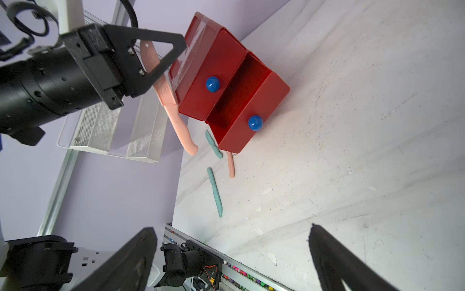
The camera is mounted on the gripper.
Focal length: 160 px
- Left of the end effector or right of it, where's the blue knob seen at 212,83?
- Left
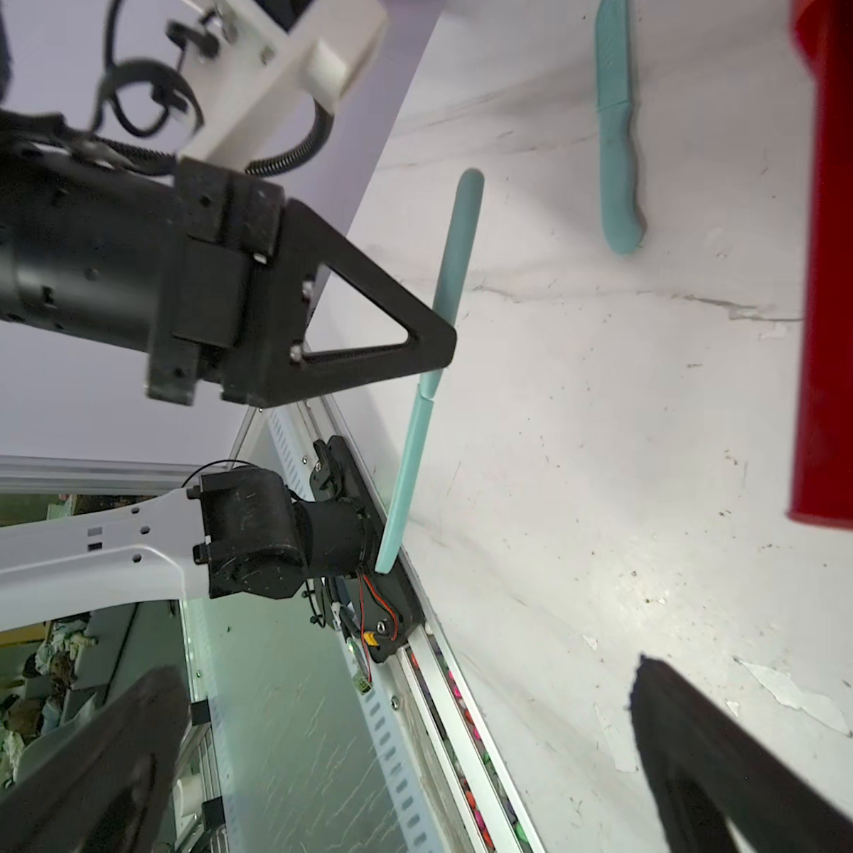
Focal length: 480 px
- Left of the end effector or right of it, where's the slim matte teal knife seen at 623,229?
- Right
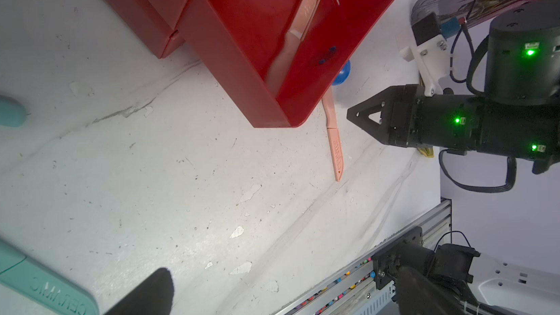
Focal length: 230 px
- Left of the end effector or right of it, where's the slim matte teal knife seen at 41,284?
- Left
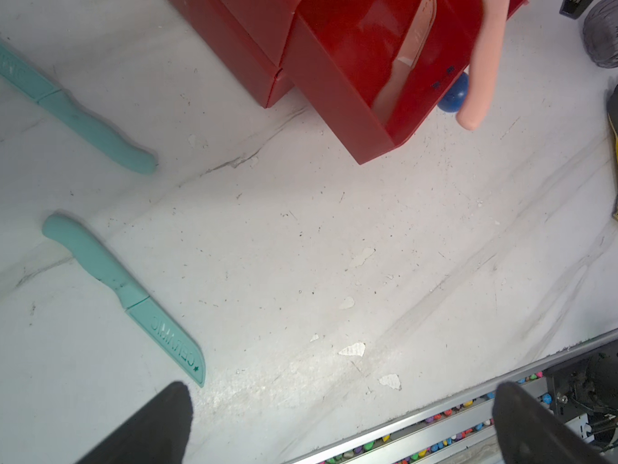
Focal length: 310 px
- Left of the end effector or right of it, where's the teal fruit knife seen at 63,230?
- Left
